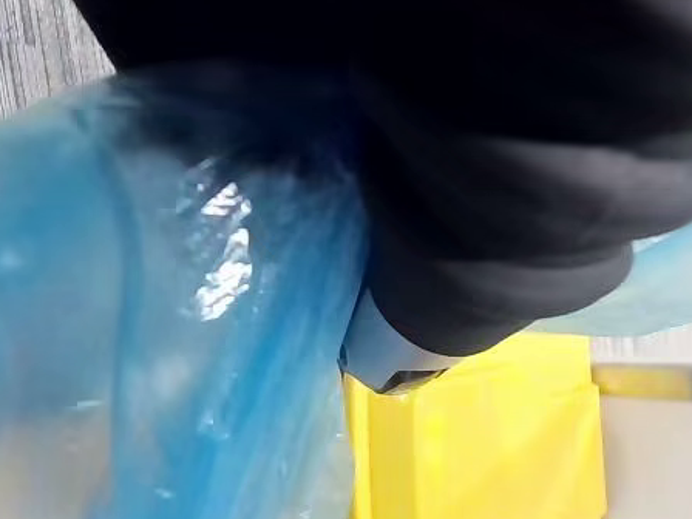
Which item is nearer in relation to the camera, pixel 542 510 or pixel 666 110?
pixel 666 110

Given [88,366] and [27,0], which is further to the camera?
[27,0]

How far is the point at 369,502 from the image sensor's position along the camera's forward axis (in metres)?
0.312

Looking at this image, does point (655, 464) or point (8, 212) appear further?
point (655, 464)

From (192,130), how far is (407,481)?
1.011 feet

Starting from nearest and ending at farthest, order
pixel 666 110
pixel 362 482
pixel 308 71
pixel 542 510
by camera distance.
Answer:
pixel 666 110 → pixel 308 71 → pixel 362 482 → pixel 542 510

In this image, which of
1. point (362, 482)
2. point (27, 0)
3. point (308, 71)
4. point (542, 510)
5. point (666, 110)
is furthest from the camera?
point (27, 0)

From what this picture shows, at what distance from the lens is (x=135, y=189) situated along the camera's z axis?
93 millimetres

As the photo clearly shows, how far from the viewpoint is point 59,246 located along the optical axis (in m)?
0.098

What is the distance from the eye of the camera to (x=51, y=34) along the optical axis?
0.622 meters

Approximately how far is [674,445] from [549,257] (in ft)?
1.730

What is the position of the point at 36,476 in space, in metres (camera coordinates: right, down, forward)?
(-0.065, 0.046, 0.102)

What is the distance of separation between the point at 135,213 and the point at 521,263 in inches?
2.81

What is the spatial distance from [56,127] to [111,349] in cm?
4.4

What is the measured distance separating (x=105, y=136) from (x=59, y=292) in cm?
3.2

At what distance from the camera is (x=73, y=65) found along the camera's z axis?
0.632 m

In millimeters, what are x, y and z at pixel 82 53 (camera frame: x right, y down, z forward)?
(-324, -253, 639)

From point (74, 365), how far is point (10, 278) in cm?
2.1

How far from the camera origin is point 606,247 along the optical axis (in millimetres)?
58

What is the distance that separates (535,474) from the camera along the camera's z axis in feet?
1.345

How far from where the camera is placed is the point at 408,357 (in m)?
0.092

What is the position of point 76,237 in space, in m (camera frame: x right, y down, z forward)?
(-0.052, -0.004, 0.097)

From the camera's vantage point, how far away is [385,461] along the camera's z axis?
0.319 metres
